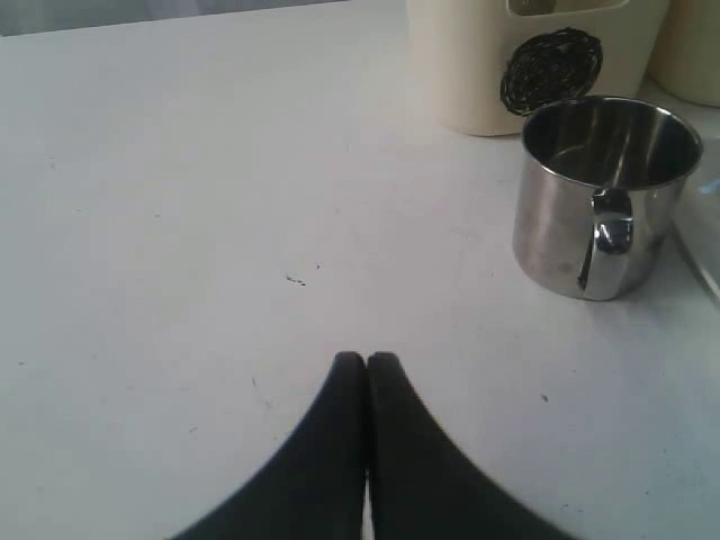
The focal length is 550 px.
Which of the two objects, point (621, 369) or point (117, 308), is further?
point (117, 308)

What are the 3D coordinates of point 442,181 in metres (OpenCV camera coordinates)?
(0.059, -0.045, 0.393)

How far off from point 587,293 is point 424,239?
10.1 cm

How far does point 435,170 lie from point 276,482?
0.350 metres

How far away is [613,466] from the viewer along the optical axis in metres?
0.235

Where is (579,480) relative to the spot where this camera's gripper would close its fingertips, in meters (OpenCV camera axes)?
(0.090, 0.066, 0.113)

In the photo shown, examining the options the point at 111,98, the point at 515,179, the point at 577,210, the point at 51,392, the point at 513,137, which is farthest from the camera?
the point at 111,98

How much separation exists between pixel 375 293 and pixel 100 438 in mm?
156

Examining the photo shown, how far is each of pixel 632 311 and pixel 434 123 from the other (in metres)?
0.223

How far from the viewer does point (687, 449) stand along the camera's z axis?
23.8 cm

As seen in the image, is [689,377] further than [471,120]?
No

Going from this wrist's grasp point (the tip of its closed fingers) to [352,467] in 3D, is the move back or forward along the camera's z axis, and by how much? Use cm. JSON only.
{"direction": "back", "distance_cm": 4.4}

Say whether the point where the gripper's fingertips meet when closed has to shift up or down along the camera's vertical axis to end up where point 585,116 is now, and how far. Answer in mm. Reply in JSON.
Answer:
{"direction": "up", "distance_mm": 101}

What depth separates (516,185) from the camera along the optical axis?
38.3cm

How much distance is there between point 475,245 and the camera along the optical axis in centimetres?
34.2

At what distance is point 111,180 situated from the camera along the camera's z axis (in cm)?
42.9

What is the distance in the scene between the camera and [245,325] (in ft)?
1.014

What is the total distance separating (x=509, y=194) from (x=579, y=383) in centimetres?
14.9

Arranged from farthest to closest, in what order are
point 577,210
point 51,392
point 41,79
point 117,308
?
point 41,79, point 117,308, point 51,392, point 577,210

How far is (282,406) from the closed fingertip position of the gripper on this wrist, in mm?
160

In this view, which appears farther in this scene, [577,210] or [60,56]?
[60,56]

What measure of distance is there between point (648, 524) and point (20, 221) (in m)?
0.417

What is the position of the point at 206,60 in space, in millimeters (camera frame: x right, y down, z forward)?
(-160, -194, 585)

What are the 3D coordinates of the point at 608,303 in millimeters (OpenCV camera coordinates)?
(134, 31, 300)

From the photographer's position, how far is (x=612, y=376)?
268mm

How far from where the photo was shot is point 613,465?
236 millimetres

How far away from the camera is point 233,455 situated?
0.252m
